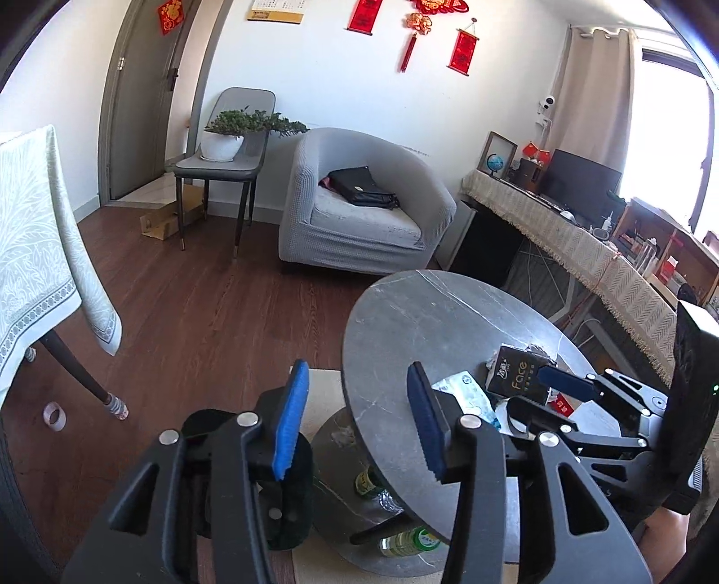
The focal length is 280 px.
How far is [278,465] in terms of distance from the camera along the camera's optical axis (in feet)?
0.209

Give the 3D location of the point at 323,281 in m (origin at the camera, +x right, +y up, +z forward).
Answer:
(-0.156, 0.074, 1.289)

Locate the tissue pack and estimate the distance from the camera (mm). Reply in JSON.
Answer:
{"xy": [463, 391], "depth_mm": 240}

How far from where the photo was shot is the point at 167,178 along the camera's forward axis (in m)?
1.943

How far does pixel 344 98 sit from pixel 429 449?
5.424ft

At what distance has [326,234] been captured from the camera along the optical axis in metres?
1.075

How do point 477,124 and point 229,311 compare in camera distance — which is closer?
point 229,311

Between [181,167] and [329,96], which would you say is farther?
[329,96]

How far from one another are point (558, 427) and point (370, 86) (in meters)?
1.672

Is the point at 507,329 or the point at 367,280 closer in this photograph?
the point at 507,329

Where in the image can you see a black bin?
[288,494]

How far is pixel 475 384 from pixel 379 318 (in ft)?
0.451

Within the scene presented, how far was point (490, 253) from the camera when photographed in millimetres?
1629

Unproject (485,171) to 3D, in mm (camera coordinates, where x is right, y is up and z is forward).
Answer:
(846, 829, 1534)

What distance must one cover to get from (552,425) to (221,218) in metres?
1.818

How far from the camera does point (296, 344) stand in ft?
3.073

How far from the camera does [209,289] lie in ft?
3.356

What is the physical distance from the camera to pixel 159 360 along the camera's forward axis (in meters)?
0.695

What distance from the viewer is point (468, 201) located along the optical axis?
5.401 feet
